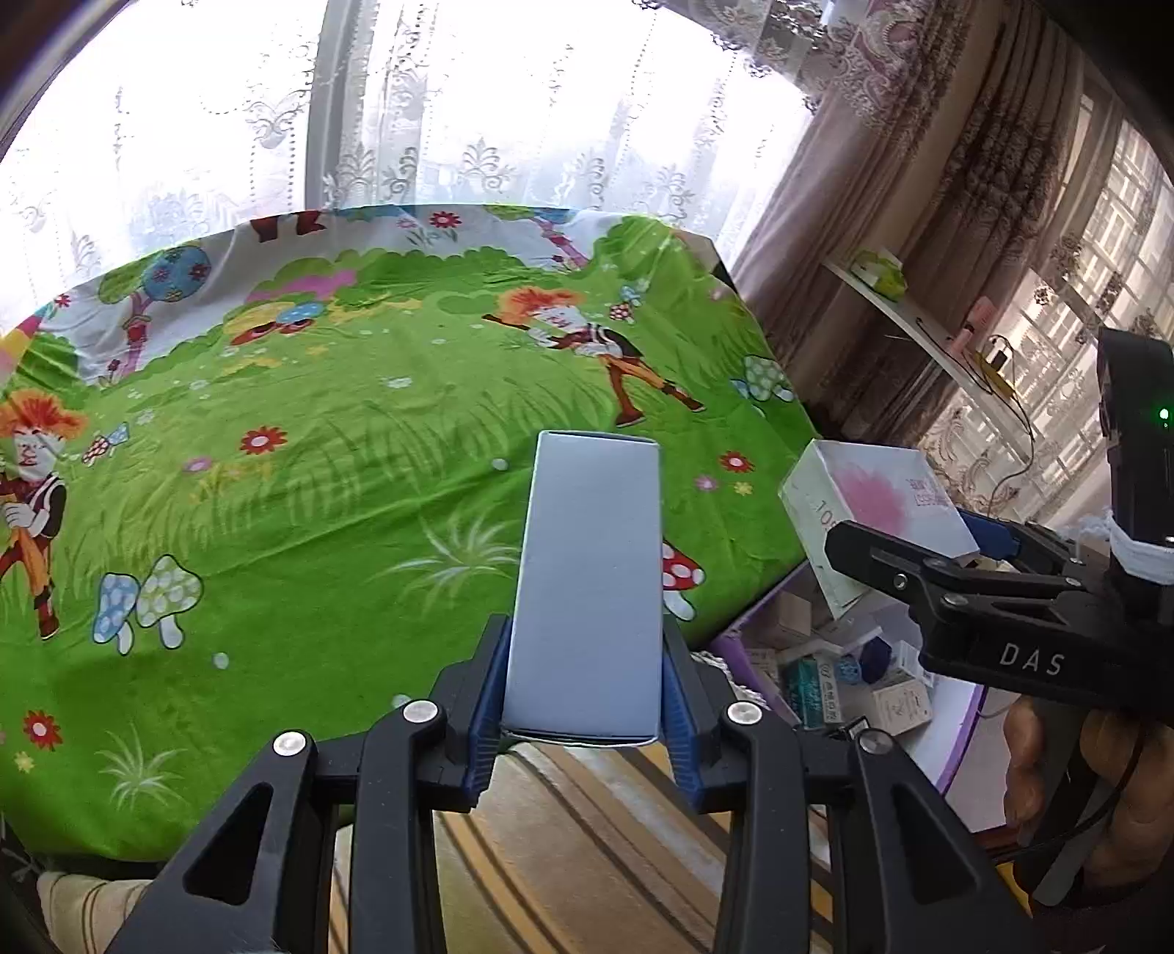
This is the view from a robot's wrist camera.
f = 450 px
Edge to edge, the tall plain grey box spans 1.4 inches.
Along the camera's viewing axis, the bench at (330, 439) is 11.7 inches out.
